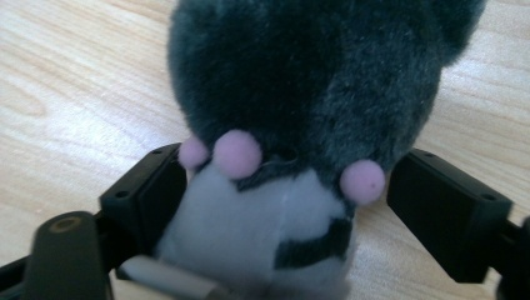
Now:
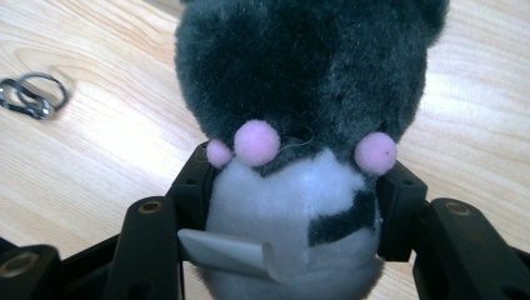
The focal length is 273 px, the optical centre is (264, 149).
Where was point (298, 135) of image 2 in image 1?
moved
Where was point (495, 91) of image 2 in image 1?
out of view
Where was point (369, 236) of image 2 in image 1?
on the gripper
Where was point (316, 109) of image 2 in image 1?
moved
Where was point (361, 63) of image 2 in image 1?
moved
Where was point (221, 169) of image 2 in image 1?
on the gripper
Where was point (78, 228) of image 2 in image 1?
out of view
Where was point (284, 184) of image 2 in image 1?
moved
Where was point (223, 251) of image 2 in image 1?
moved
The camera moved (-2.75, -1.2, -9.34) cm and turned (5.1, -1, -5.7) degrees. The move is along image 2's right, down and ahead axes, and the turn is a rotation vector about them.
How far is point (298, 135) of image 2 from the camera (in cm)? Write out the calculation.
Match in image 1: it moved, so can't triangulate
Depth ≈ 6.9 cm
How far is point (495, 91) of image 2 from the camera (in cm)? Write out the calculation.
Match in image 1: out of view, so can't triangulate
Depth ≈ 18.7 cm
